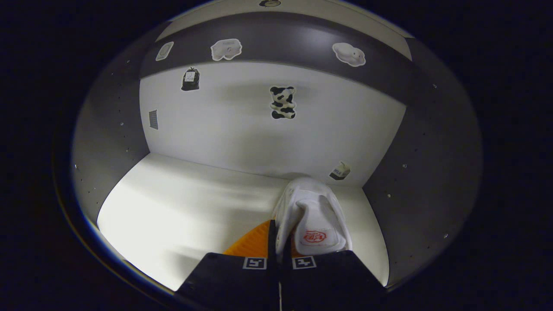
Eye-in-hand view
> How far is pixel column 265, row 129 located from the back wall at column 241, row 125? No need to be exact.
3 cm
> From this vantage point, how far off is the back wall at column 241, row 125? No need to be exact.
19 cm
> Camera-to-pixel column 389, row 185 range? No need to be exact.
17 cm
> How far away does pixel column 191, row 96 sit from the point where this was shot? No need to be exact.
16 cm
